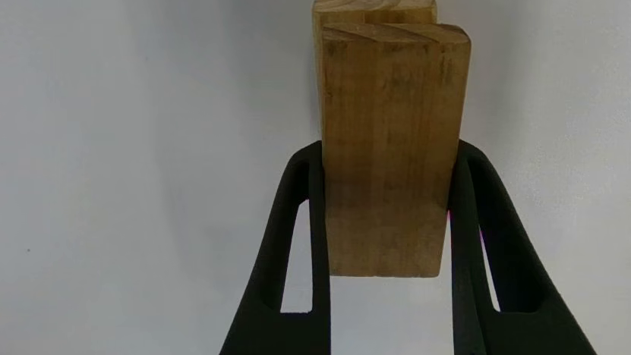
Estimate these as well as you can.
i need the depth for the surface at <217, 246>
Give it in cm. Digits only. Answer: 25
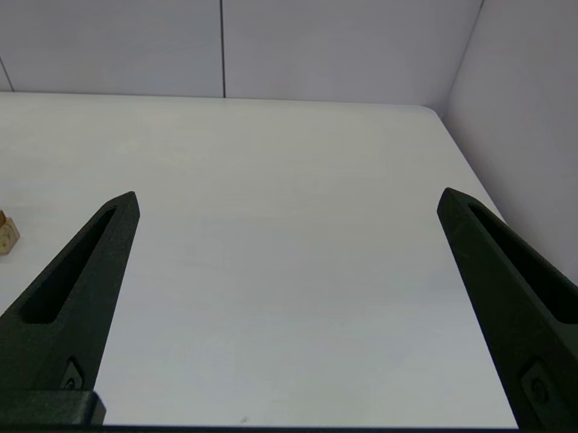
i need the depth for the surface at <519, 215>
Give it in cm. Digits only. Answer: 51
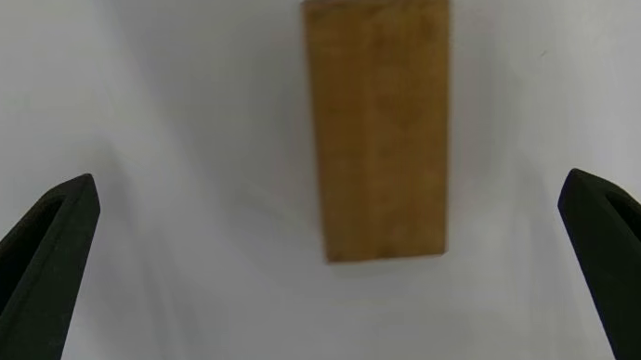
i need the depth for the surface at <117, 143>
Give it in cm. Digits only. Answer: 15
